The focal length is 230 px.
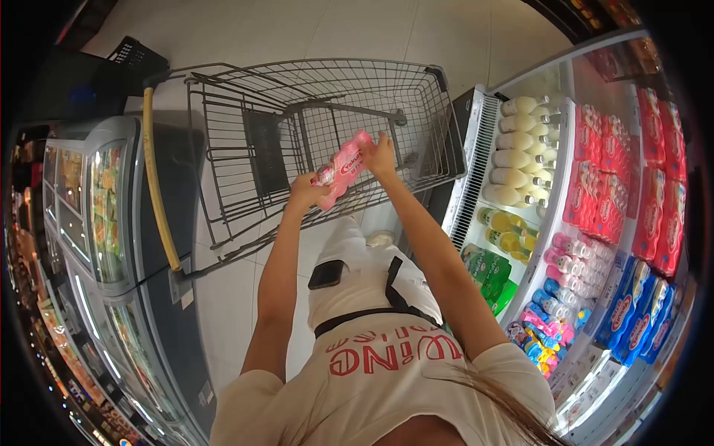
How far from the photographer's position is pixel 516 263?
86.0 centimetres

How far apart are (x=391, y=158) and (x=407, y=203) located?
129 millimetres

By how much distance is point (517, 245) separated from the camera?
0.71 m

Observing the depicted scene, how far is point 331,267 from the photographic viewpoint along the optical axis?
0.55 metres

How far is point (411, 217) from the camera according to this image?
1.355 ft

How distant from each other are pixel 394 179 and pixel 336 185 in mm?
152

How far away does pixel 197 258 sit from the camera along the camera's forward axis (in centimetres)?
133.5

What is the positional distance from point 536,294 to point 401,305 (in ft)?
1.94

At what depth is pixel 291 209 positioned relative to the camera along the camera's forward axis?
42.4 cm

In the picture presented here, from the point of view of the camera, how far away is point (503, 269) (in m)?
0.76

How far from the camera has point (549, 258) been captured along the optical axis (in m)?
0.54

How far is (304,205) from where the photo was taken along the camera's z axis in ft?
1.46

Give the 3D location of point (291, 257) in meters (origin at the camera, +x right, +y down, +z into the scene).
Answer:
(-0.122, 0.061, 0.415)

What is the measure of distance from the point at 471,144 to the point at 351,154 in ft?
1.96

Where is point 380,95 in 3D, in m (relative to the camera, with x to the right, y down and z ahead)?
(0.094, -0.498, 0.777)

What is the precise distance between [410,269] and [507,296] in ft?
1.90

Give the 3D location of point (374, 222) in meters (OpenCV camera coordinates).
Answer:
(0.104, -0.014, 1.303)
